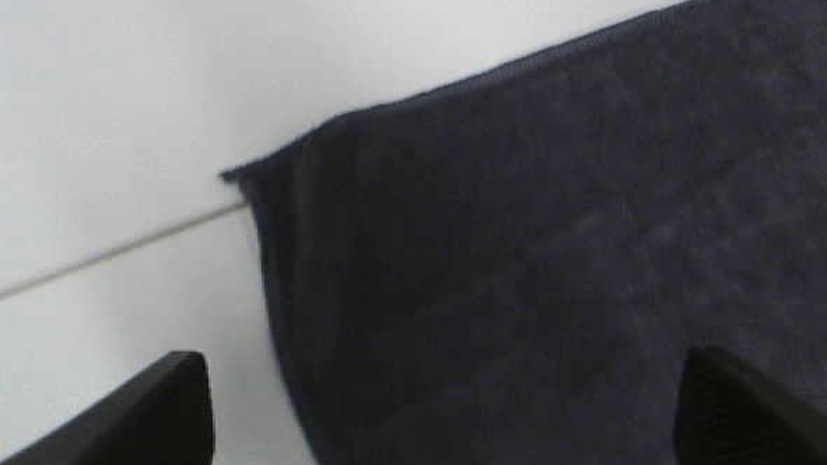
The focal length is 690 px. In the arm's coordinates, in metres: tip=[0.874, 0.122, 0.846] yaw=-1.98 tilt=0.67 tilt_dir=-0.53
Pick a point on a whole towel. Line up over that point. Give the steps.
Whole towel: pixel (501, 251)
Spot straight below the gripper: (404, 413)
Error right in the picture ≈ 0.034 m
Error up in the picture ≈ 0.057 m
Picture right, in the arm's axes = (cos(yaw), sin(yaw)) = (cos(-1.98), sin(-1.98)) = (-0.398, -0.917)
Picture up, in the arm's axes = (-sin(yaw), cos(yaw)) = (0.917, -0.398)
Move = error right × picture right + error up × picture up = 0.034 × (-0.398, -0.917) + 0.057 × (0.917, -0.398) = (0.039, -0.054) m
Target = tip + move = (0.874, 0.122) + (0.039, -0.054) = (0.913, 0.068) m
Distance to move = √(0.039² + (-0.054)²) = 0.067 m
Lined up before the move (within 0.02 m)? 0.067 ≥ 0.02, so no
